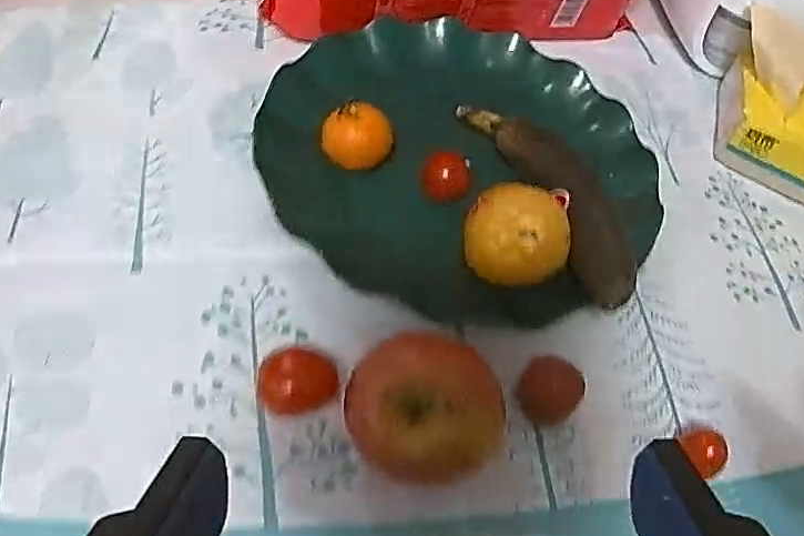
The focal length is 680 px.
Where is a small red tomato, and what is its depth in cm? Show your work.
Position in the image: (298, 381)
Opposite edges: (298, 346), (298, 414)
Size in the image = 414 - 346 = 68 px
Physical size ~ 3.0 cm
Depth = focal length * physical size / size in the image = 680 * 3.0 / 68 = 30.0 cm
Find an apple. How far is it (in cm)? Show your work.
Position in the image: (421, 401)
Opposite edges: (344, 407), (505, 407)
Size in the image = 505 - 344 = 161 px
Physical size ~ 6.5 cm
Depth = focal length * physical size / size in the image = 680 * 6.5 / 161 = 27.5 cm
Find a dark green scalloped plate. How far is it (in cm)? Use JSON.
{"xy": [372, 225], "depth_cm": 37.3}
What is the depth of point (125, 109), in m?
0.399
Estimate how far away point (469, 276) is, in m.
0.361
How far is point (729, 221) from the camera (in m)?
0.436
